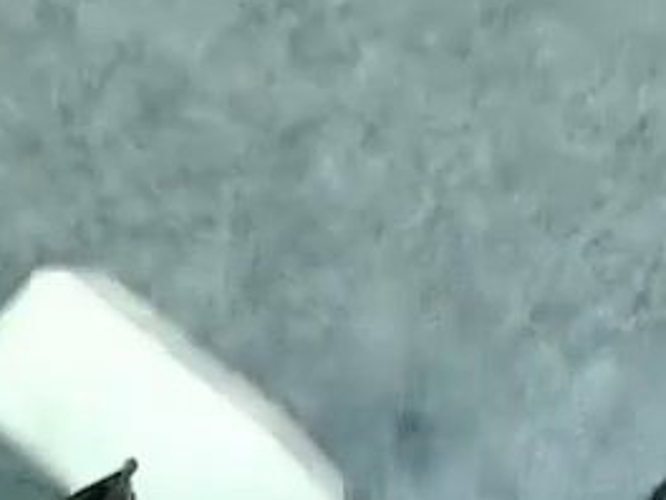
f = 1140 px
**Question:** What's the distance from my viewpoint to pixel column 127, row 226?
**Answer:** 6.5 in.

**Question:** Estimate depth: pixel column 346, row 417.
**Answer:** 6.3 in.

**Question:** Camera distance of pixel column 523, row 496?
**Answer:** 6.2 in.

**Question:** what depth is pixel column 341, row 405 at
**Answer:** 6.3 in.

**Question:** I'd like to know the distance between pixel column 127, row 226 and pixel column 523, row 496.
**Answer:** 2.7 in.

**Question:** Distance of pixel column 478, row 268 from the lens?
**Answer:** 6.2 in.

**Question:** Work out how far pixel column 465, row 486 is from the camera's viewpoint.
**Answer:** 6.2 in.

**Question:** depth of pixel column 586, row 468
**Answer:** 6.1 in.

